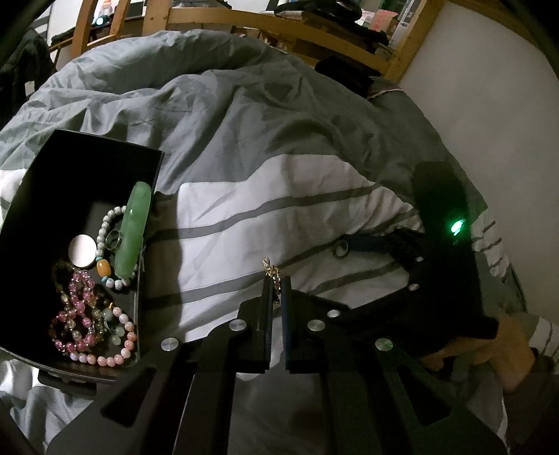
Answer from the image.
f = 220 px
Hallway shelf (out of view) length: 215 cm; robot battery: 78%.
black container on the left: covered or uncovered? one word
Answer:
Uncovered
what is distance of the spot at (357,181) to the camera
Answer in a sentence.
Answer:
The camera is separated from the spot at (357,181) by 8.6 inches.
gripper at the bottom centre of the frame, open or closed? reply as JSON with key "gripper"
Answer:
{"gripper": "closed"}
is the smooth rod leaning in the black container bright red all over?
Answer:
No, it's green.
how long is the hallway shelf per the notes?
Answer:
The hallway shelf is 215 cm long.
